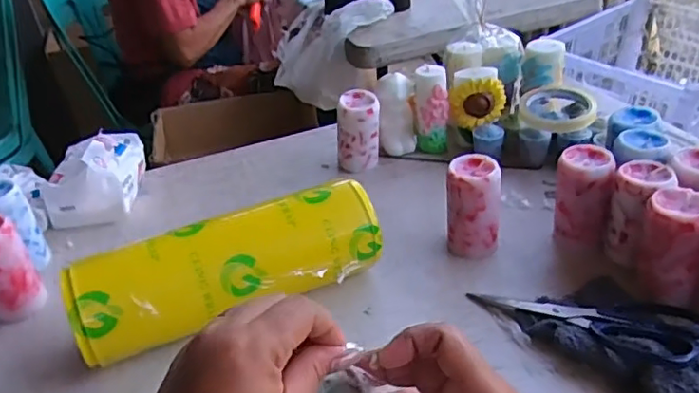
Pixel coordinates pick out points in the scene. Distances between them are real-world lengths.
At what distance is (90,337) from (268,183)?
0.321m

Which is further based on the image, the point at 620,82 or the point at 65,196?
the point at 620,82

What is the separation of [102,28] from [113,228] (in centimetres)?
115.9

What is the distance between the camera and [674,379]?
41.8 centimetres

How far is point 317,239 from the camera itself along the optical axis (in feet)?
1.732

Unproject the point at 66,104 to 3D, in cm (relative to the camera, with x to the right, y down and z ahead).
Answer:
(-91.9, -29.8, 190.4)

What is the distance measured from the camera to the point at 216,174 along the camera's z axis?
775 millimetres

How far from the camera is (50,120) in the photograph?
1.925 m

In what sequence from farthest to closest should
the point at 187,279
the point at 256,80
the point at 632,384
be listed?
the point at 256,80, the point at 187,279, the point at 632,384

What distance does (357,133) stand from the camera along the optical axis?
0.705 meters

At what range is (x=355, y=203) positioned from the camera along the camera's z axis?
54.2 centimetres

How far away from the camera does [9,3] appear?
1.486 m

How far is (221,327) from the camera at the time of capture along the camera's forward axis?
0.874ft

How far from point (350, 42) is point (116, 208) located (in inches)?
25.84

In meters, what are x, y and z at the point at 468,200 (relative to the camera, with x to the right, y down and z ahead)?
(0.113, 0.004, 0.557)

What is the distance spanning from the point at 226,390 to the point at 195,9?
4.307ft

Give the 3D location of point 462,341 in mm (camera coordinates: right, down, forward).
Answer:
(60, 77, 310)

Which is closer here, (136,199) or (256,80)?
(136,199)

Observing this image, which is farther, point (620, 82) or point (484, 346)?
point (620, 82)

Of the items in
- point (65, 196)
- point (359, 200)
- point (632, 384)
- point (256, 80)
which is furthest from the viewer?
point (256, 80)

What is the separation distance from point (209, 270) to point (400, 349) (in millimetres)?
227

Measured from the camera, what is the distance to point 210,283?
491 millimetres

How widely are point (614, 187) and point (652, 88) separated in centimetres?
52.6
